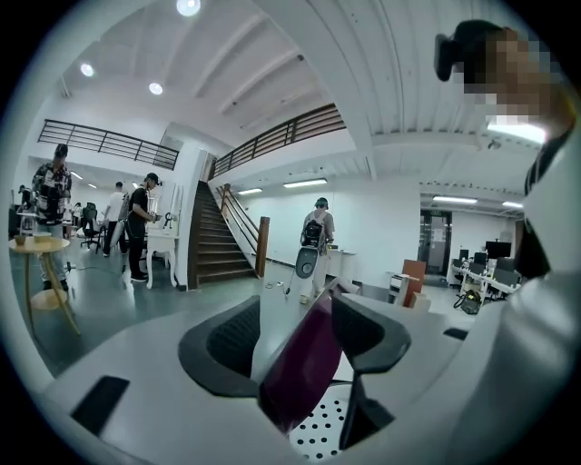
(1) Note to self: check how much farther pixel (355, 149) is from the camera than pixel (270, 343).
Solution: 72 centimeters
(2) Note to self: check how much farther pixel (247, 154) is from the camera than pixel (281, 285).
Solution: 138 centimeters
(3) Note to self: check how much farther pixel (401, 223) is from the camera than pixel (349, 113).
Solution: 123 centimeters
(4) Estimate the distance between the camera and pixel (238, 281).
Solution: 231 centimeters
(5) How much is the distance from pixel (281, 285) to pixel (247, 154)?
Solution: 392 centimeters
(6) What is the direct line distance between pixel (355, 149) and pixel (349, 113)?
Solution: 69 centimeters
